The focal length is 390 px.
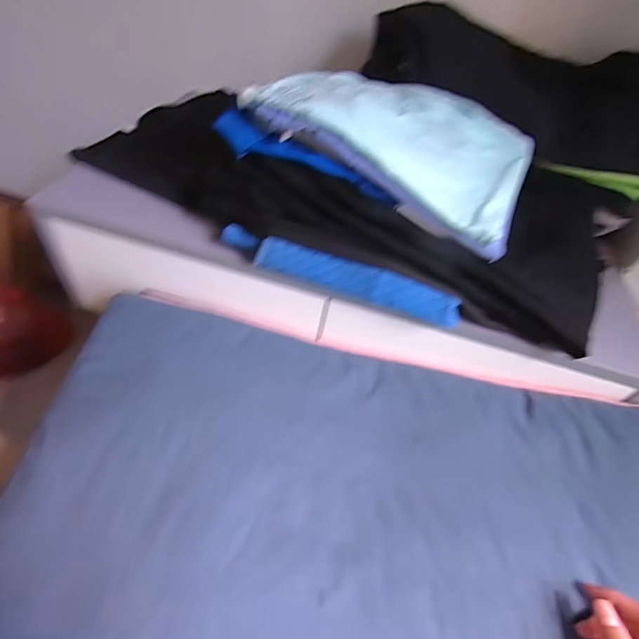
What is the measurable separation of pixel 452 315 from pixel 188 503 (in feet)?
1.094

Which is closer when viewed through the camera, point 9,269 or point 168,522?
point 168,522

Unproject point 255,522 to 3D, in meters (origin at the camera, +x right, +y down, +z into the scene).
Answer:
(-0.061, 0.194, 0.376)

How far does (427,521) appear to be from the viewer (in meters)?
0.393

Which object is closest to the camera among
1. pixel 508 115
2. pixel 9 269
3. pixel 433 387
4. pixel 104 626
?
pixel 104 626

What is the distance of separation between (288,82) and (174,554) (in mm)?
505

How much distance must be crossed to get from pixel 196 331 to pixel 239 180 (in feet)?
0.618

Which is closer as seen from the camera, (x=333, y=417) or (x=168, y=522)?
(x=168, y=522)

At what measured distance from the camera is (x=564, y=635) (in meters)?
0.338

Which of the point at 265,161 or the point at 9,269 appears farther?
the point at 9,269

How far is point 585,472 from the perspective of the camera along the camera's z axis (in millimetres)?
417

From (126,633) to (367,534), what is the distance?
0.217 m

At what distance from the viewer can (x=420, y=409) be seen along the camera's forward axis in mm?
471

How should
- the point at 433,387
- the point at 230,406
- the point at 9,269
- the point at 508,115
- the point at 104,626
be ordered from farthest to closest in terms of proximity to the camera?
the point at 9,269 → the point at 508,115 → the point at 433,387 → the point at 230,406 → the point at 104,626

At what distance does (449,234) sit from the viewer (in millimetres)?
414

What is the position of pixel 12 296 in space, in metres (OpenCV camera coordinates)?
(-0.893, -0.066, 1.143)

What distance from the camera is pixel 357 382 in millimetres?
489

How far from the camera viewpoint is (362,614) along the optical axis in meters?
0.341

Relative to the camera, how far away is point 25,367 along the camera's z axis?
45.11 inches

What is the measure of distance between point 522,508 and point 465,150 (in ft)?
1.291

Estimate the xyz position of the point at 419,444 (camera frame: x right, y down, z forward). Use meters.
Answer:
(0.113, 0.141, 0.444)

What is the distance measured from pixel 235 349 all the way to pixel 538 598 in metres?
0.392

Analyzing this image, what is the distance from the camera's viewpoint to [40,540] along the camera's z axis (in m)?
0.358
